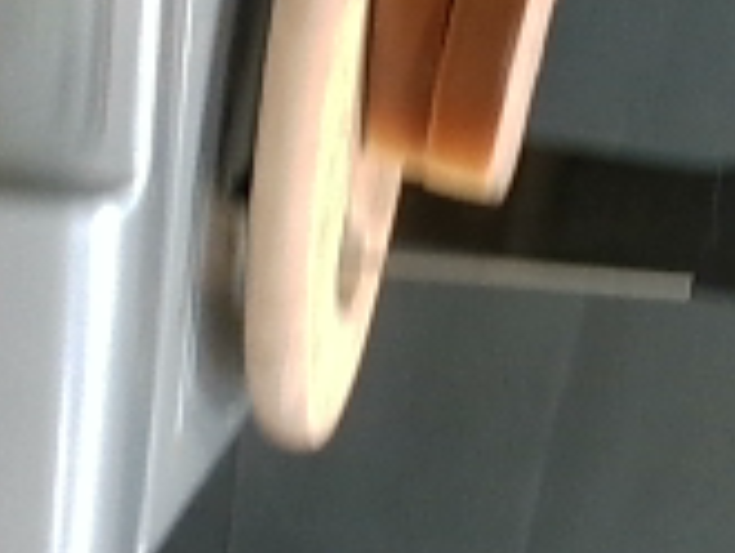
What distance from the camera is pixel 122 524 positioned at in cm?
21.9

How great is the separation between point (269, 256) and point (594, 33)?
0.309 m

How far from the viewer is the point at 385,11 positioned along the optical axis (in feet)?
0.753

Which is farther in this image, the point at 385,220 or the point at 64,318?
the point at 385,220

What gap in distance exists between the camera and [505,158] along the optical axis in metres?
0.248

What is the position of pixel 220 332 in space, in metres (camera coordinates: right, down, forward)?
(-0.026, 0.010, 0.248)

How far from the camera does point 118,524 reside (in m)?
0.217

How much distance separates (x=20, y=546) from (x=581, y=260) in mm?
154

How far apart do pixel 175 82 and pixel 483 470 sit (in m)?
0.363

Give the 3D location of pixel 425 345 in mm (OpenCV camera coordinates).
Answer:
(22, 27, 529)

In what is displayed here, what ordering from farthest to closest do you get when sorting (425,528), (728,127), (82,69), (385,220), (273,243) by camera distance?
(425,528) > (728,127) > (385,220) > (273,243) > (82,69)

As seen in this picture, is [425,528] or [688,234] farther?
[425,528]

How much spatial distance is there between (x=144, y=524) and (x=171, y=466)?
0.012 meters

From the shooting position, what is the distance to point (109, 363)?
204 millimetres

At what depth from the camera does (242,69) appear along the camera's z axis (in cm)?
23.0

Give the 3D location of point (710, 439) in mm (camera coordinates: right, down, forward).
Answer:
(131, 62, 513)

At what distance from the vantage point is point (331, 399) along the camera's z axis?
0.258m

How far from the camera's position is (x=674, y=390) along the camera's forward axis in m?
0.511

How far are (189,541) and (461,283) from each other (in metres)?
0.169

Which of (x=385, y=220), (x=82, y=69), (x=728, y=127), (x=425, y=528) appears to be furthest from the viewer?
(x=425, y=528)

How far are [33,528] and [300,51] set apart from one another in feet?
0.265

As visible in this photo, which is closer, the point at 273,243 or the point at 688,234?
the point at 273,243

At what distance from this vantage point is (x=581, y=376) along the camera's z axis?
0.518m
